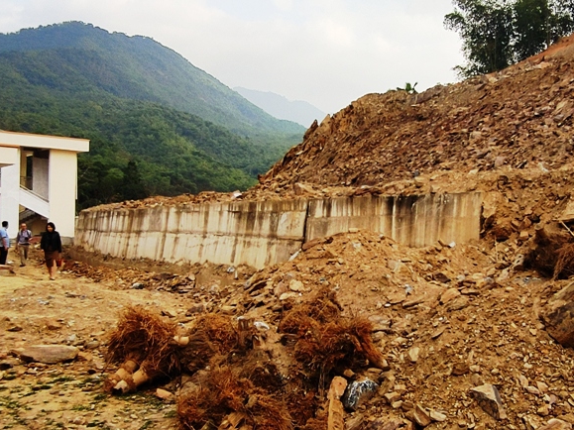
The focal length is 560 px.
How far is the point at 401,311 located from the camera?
247 inches

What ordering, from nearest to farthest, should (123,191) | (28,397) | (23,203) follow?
(28,397) < (23,203) < (123,191)

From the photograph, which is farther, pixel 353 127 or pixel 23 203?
pixel 23 203

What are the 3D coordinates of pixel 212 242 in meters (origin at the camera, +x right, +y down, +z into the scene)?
(-1.67, 0.61, 12.75)

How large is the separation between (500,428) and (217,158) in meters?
49.9

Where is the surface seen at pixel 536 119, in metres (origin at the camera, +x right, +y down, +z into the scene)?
(5.54, -2.13, 11.99)

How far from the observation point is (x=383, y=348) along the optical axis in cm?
565

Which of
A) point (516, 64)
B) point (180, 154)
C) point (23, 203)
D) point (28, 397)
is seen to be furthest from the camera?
point (180, 154)

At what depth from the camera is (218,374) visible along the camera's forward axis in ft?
19.6

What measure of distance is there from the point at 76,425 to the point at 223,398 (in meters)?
1.47

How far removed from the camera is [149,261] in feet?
49.7

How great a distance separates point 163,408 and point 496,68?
2356 cm

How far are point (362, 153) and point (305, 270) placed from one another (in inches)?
314

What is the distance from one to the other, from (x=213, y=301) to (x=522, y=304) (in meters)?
6.57

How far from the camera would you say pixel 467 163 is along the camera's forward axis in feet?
37.5

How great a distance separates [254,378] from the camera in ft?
19.2

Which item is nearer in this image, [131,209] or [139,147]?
[131,209]

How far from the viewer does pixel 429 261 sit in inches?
308

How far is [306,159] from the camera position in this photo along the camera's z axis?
1760cm

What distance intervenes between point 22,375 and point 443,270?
5.49 meters

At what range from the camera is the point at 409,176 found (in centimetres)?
1263

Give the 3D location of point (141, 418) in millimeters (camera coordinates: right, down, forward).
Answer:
(-1497, 2104, 5888)

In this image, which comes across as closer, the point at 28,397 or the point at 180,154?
the point at 28,397
